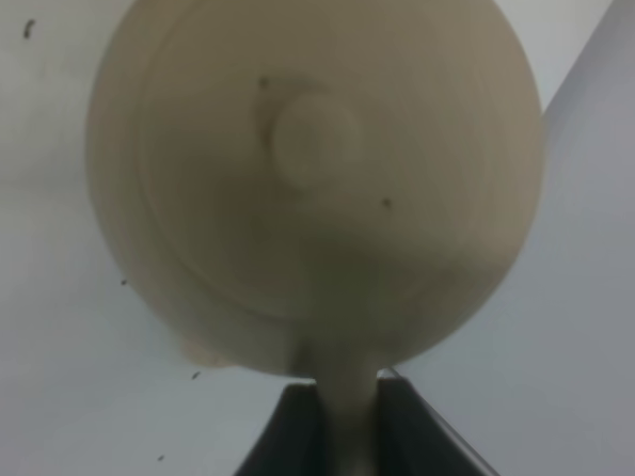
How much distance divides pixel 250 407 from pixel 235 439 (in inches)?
1.21

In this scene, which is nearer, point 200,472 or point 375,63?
point 375,63

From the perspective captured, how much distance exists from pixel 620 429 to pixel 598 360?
45 millimetres

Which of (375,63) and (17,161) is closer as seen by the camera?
(375,63)

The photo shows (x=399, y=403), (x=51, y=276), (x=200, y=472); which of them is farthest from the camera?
(x=200, y=472)

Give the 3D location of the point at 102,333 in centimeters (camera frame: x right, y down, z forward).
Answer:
(-9.4, 4.2, 28.1)

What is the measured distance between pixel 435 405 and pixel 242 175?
427 mm

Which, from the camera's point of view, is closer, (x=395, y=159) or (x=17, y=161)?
(x=395, y=159)

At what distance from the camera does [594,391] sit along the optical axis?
429mm

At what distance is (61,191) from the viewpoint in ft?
0.735

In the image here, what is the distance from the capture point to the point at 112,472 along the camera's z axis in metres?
0.355

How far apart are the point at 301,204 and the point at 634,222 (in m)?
0.351

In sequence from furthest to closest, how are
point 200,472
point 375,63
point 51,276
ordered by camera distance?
point 200,472 > point 51,276 > point 375,63

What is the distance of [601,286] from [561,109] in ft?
0.404

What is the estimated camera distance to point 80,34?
0.196 m

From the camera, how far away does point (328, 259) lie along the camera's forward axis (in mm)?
130

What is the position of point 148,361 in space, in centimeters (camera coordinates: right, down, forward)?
(-8.3, 6.0, 31.5)

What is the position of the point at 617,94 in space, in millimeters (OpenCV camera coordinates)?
(193, -92, 422)

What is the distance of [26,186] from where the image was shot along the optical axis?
21.4 cm

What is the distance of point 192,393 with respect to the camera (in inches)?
14.18

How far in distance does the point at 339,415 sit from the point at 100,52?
0.150 metres

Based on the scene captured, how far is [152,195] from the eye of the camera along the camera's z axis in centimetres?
13.2

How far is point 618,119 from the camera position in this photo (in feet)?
1.382
